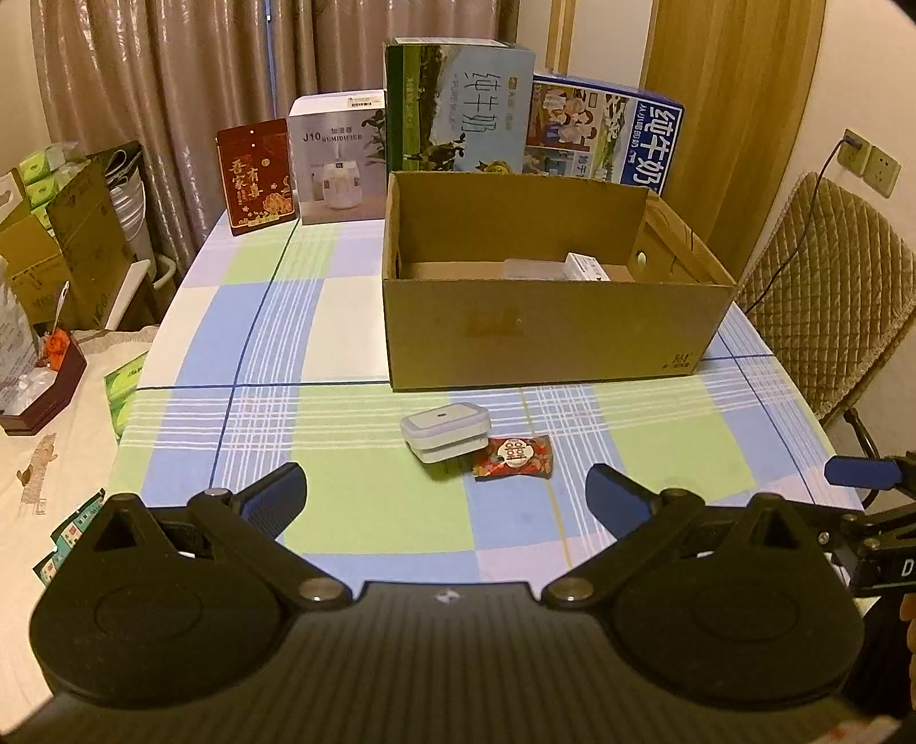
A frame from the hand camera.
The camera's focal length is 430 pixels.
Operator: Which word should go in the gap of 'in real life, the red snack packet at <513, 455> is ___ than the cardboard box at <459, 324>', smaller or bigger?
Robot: Smaller
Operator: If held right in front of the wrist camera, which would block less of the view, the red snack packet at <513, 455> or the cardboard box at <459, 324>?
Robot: The red snack packet
